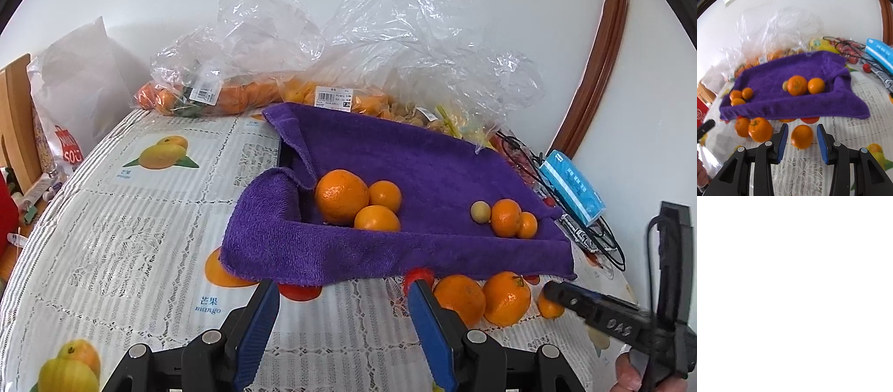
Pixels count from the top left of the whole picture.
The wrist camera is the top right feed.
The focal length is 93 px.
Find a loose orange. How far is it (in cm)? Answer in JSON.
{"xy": [801, 136], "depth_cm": 11.7}
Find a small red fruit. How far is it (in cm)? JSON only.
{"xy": [866, 68], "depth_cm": 20.1}
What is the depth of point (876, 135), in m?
0.109
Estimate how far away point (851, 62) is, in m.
0.246
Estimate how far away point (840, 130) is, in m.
0.136
